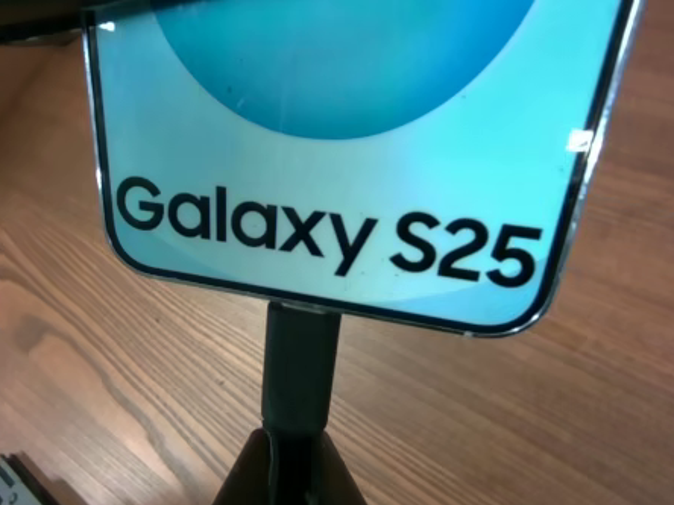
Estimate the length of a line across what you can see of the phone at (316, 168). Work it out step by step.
Actual size: about 6.6 cm
Edges: (99, 168), (592, 168)
Size in pixels = 592 - 99 = 493 px
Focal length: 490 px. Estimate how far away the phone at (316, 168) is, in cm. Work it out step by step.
Depth = focal length * actual size / size in pixels = 490 * 6.6 / 493 = 6.6 cm
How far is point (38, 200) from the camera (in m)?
0.653
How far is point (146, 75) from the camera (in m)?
0.067
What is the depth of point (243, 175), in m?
0.068
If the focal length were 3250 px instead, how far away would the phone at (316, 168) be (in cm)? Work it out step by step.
Depth = focal length * actual size / size in pixels = 3250 * 6.6 / 493 = 43.5 cm
